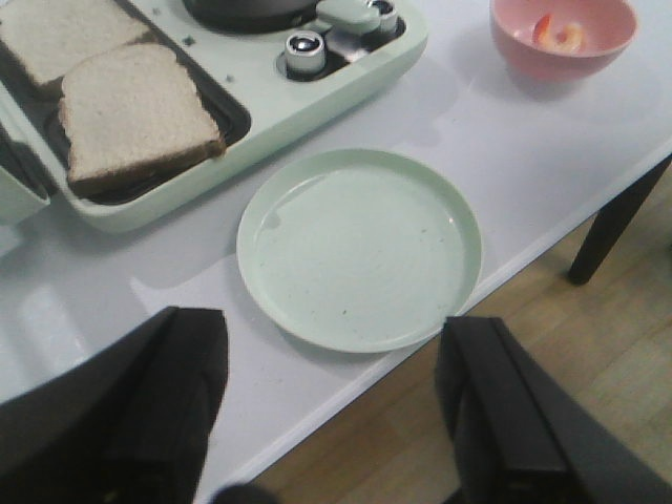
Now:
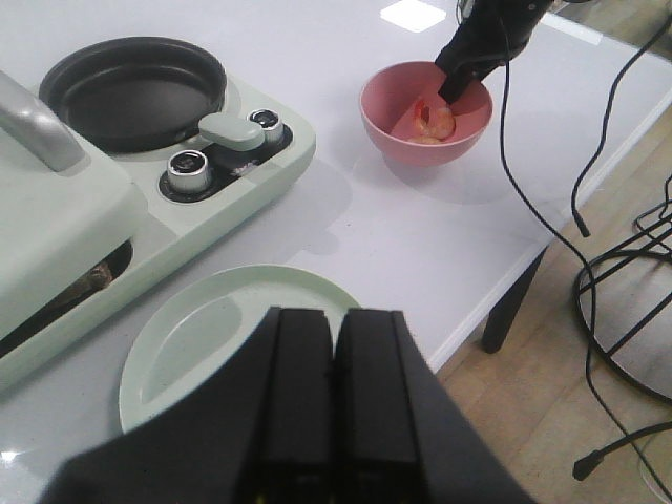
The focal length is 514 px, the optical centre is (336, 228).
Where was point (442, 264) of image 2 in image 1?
[544, 164]
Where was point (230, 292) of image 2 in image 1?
[335, 170]
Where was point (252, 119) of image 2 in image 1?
[368, 5]
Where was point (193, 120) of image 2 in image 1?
[310, 5]
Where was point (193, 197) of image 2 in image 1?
[307, 78]
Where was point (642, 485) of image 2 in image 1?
out of view
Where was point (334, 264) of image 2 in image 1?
[434, 155]
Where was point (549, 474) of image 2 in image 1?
[621, 405]
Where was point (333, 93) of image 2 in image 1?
out of view
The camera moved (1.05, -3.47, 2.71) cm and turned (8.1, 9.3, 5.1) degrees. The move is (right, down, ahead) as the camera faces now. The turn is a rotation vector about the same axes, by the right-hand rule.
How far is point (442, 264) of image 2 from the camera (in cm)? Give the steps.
Match in image 1: (544, 164)
Lens distortion: small
With the camera's turn undone = (544, 164) rotated by (-8.1, -9.3, -5.1) degrees = (448, 225)
Parallax in y = 225 − 264 = -39 px
Pixels from centre = 225 − 228 = -3 px
Depth = (focal length × move down − pixels from centre × move ahead) ÷ parallax = (514 × (-3.47) − (-3) × 2.71) ÷ (-39) = (-1783.58 − (-8.13)) ÷ (-39) = -1775.45 ÷ (-39) = 45.5 cm
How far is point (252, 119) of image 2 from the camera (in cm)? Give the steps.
Match in image 1: (368, 5)
Lens distortion: small
With the camera's turn undone = (368, 5) rotated by (-8.1, -9.3, -5.1) degrees = (269, 88)
Parallax in y = 88 − 119 = -31 px
Pixels from centre = 88 − 228 = -140 px
Depth = (focal length × move down − pixels from centre × move ahead) ÷ parallax = (514 × (-3.47) − (-140) × 2.71) ÷ (-31) = (-1783.58 − (-379.4)) ÷ (-31) = -1404.18 ÷ (-31) = 45.3 cm
